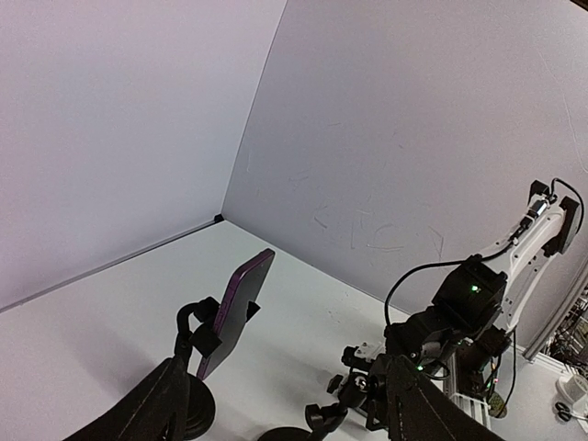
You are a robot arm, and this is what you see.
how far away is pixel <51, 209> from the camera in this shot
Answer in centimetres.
42.2
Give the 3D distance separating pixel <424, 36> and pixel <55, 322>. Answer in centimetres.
97.4
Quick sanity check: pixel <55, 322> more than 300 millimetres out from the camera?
yes
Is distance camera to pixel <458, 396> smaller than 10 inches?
no
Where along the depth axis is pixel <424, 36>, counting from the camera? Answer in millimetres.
633
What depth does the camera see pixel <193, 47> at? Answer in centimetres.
55.2
